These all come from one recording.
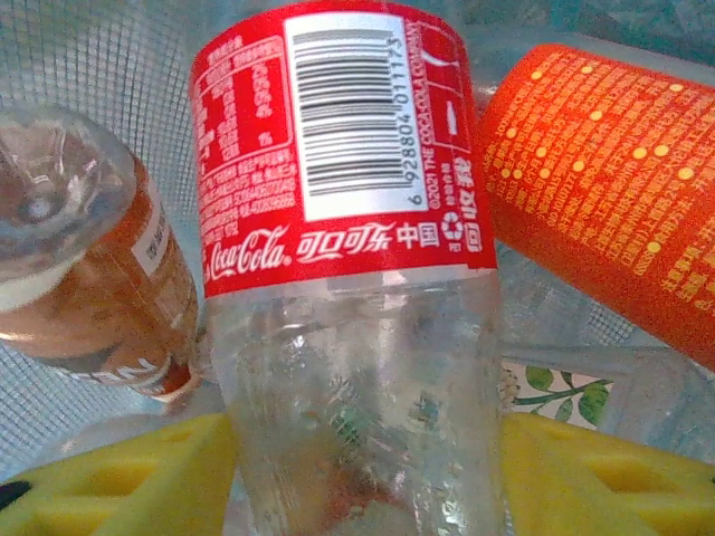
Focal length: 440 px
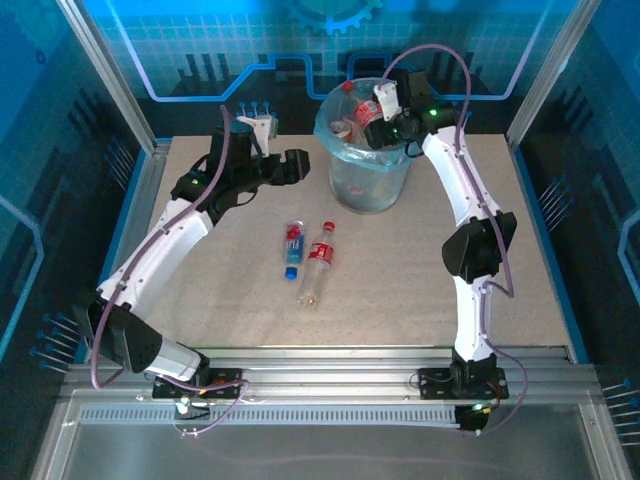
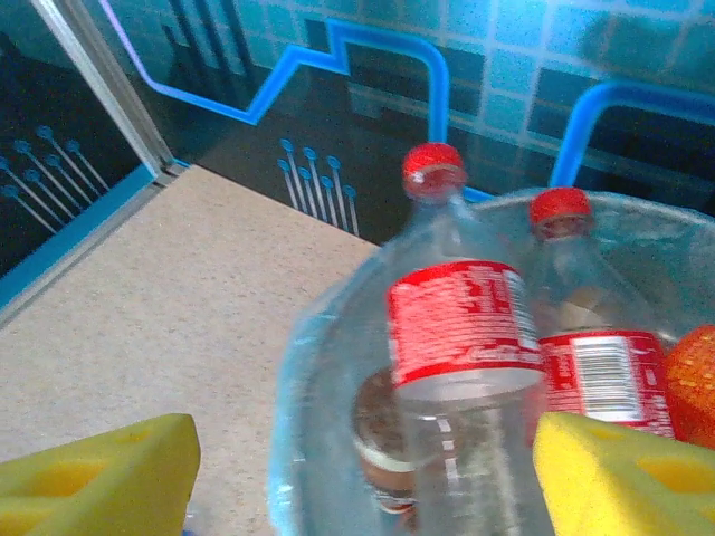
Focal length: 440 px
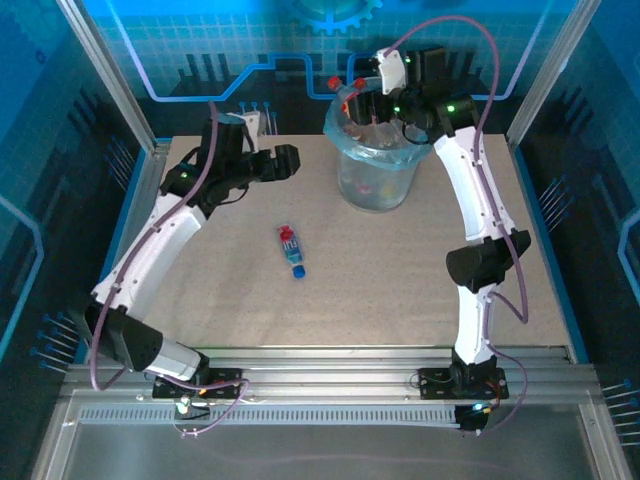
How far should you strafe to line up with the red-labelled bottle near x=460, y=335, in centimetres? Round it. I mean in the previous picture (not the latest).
Measured left/right from the fingertips, the red-labelled bottle near x=460, y=335 sits 4 centimeters to the right.
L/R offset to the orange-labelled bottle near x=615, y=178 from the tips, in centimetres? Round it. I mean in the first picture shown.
Lining my fingers up with the orange-labelled bottle near x=615, y=178 takes a sideways move of 5 centimeters to the right.
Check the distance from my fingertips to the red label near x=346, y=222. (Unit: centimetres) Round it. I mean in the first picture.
The red label near x=346, y=222 sits 5 centimeters from the gripper's fingertips.
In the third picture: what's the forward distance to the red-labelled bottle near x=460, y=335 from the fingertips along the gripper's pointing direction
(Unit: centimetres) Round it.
Along the tool axis, the red-labelled bottle near x=460, y=335 sits beyond the tool tip by 7 centimeters.
